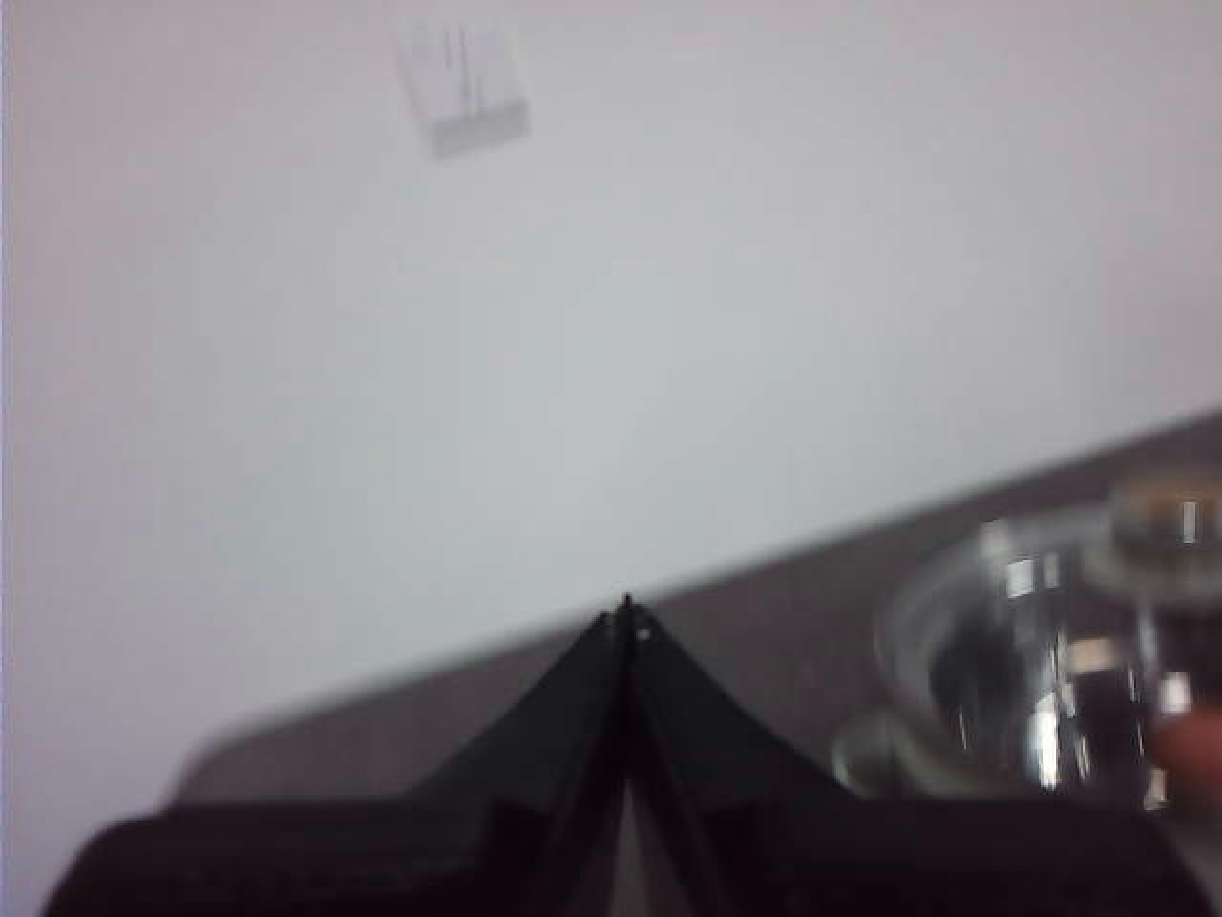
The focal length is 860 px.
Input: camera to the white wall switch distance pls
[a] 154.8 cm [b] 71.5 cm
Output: b
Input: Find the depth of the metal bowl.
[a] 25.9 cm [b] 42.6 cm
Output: b
